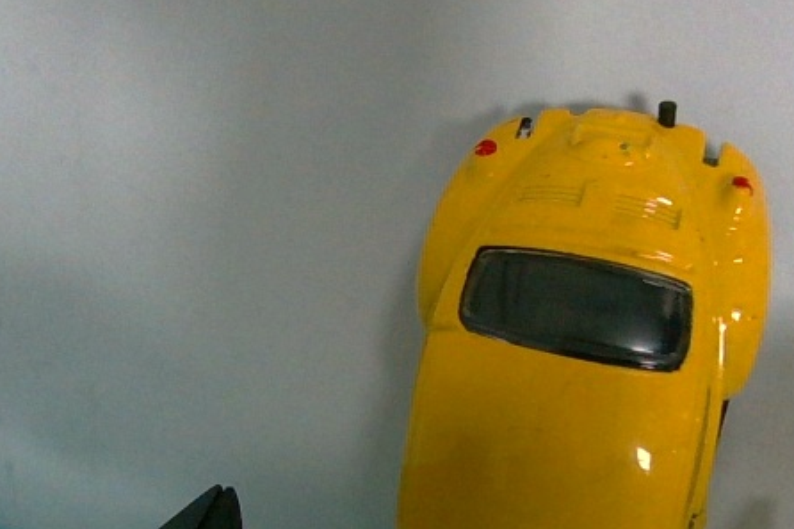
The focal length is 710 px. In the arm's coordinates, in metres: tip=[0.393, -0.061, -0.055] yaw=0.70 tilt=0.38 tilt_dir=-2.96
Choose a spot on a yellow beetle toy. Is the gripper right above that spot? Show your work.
Yellow beetle toy: pixel (584, 437)
Going straight down, the gripper lands at: (512, 491)
Offset right in the picture: about 0.011 m
Offset up in the picture: about 0.018 m
Picture right, in the arm's axes = (cos(yaw), sin(yaw)) = (cos(0.70), sin(0.70)) = (0.765, 0.644)
Picture up, in the arm's axes = (-sin(yaw), cos(yaw)) = (-0.644, 0.765)
Move = offset right * picture right + offset up * picture up = 0.011 * (0.765, 0.644) + 0.018 * (-0.644, 0.765) = (-0.003, 0.021) m
Goal = tip + move = (0.393, -0.061) + (-0.003, 0.021) = (0.390, -0.040) m
Distance to move = sqrt((-0.003)^2 + 0.021^2) = 0.021 m
Lined up (within 0.02 m)? 0.021 >= 0.02, so no
